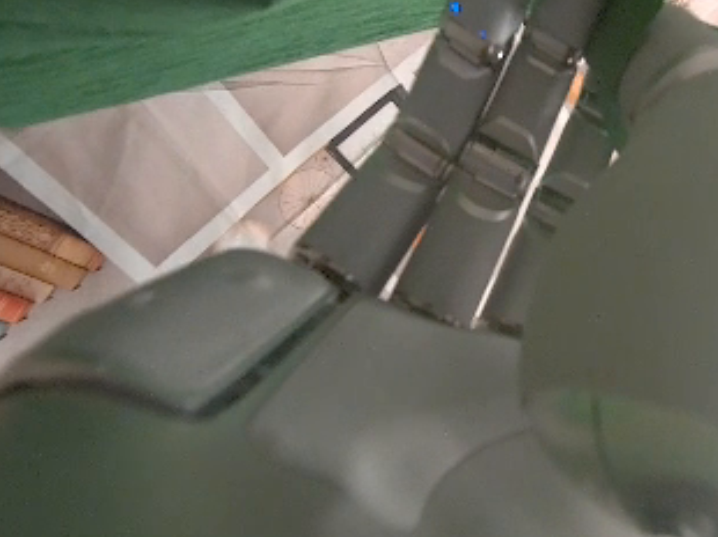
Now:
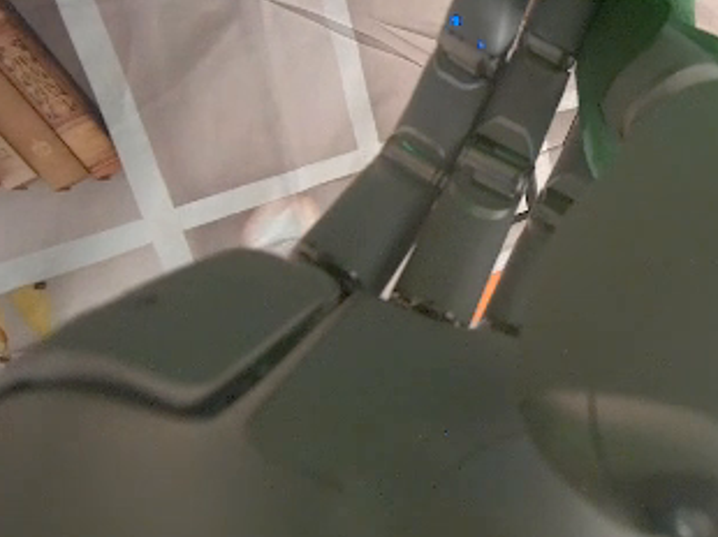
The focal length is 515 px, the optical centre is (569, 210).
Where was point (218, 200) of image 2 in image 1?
[185, 248]
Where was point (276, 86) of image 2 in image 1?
[184, 152]
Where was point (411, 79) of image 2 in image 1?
[285, 97]
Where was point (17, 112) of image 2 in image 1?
[18, 251]
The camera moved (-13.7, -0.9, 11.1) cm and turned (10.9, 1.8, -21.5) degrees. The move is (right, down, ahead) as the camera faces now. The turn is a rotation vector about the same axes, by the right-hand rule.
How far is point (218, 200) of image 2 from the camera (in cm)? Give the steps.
Same point in image 1: (185, 248)
Lens distortion: small
With the camera's turn undone = (185, 248) rotated by (-10.9, -1.8, 21.5) degrees = (152, 195)
Shift in x = 152 - 218 = -66 px
Pixels from centre = 152 - 569 = -417 px
Depth = (focal length * move right - pixels from centre * move ahead) / shift = (515 * (-13.7) - (-417) * 11.1) / (-66) = (-7055.5 - (-4628.7)) / (-66) = -2426.8 / (-66) = 36.8 cm
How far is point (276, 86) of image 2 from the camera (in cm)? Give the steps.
Same point in image 1: (184, 152)
Lens distortion: small, but non-square pixels can throw off triangulation
Depth: about 38.3 cm
